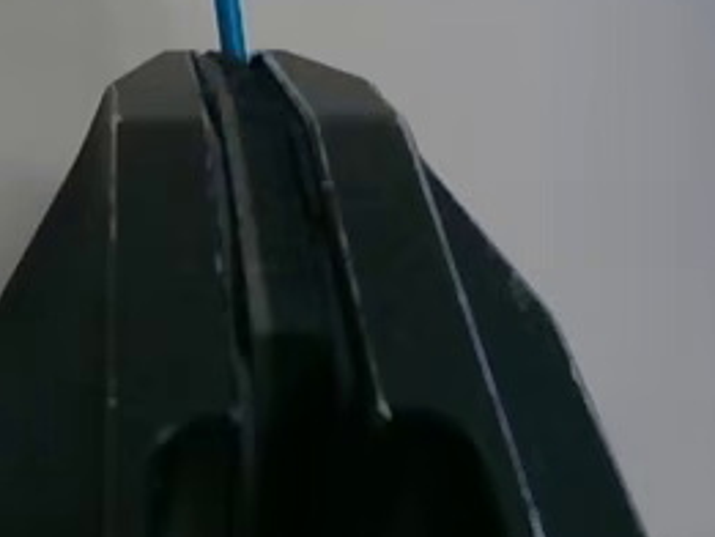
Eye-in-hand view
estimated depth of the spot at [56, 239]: 63 mm
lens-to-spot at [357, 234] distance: 65 mm
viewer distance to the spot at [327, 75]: 80 mm
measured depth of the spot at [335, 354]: 62 mm
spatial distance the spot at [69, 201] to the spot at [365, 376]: 21 mm
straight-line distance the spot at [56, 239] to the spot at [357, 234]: 18 mm
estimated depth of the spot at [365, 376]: 61 mm
